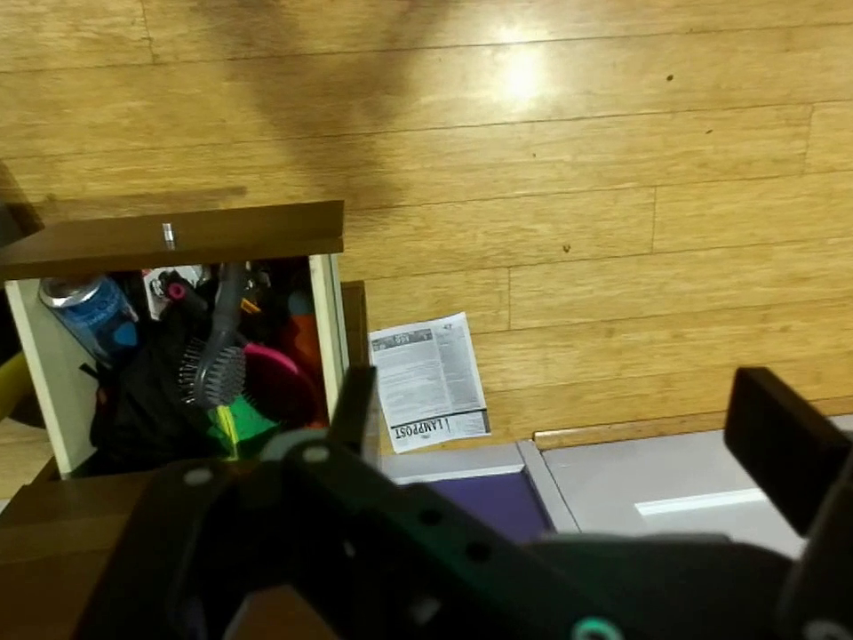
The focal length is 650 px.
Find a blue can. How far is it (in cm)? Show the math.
Pixel: (85, 300)
Endpoints: (69, 331), (118, 286)
Span in the image = sqrt((118 - 69)^2 + (331 - 286)^2) = 67 px
Real span ≈ 6.9 cm
Depth = focal length * real span / span in the image = 650 * 6.9 / 67 = 66.9 cm
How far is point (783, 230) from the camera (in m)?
1.341
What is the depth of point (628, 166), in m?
1.253
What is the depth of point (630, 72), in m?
1.195
